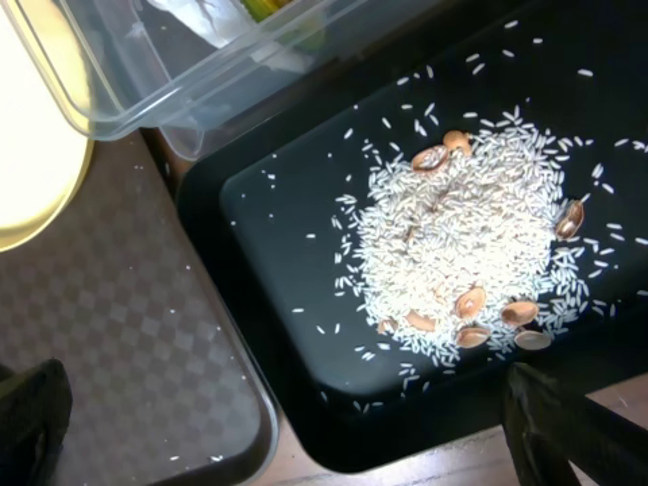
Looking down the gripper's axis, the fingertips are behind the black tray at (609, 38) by 0.163 m.
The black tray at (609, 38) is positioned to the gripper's right.
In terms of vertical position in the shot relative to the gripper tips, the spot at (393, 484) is further down.
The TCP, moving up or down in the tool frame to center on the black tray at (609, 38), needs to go 0.073 m up.
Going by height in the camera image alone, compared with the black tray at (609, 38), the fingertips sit lower.
